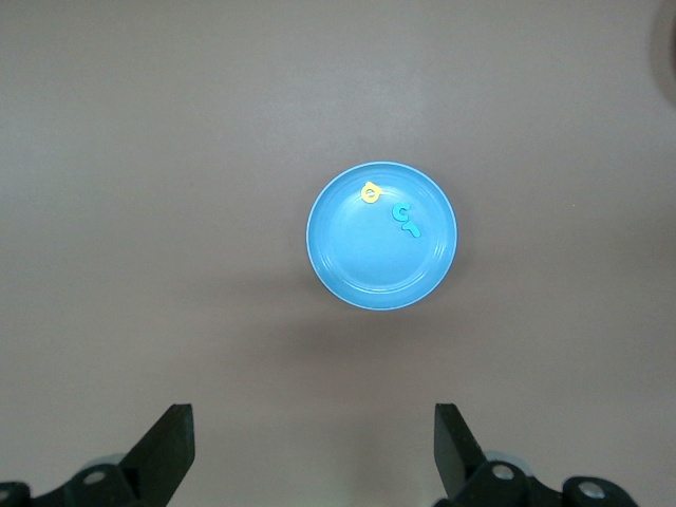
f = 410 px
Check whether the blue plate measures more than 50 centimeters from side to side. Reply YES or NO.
NO
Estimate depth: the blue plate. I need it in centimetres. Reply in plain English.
Estimated at 55.4 centimeters.
